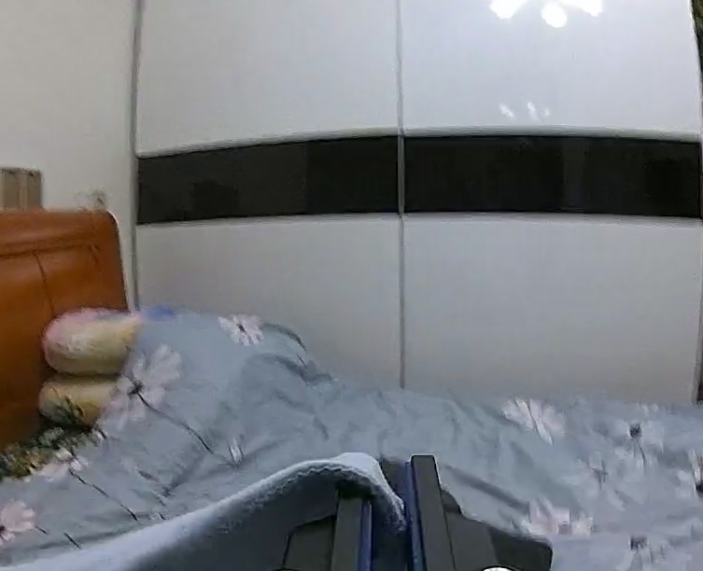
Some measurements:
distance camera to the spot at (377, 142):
1.728 m
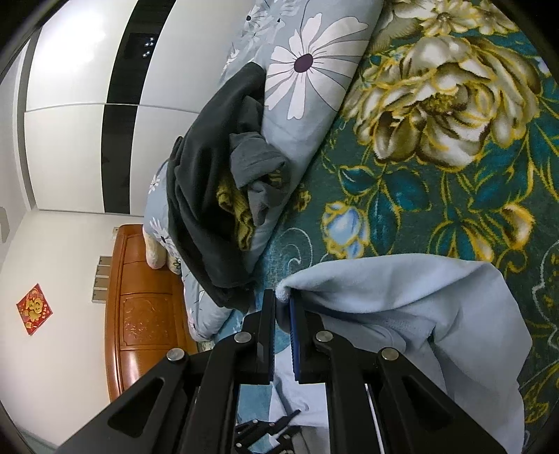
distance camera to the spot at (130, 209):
1.532 m
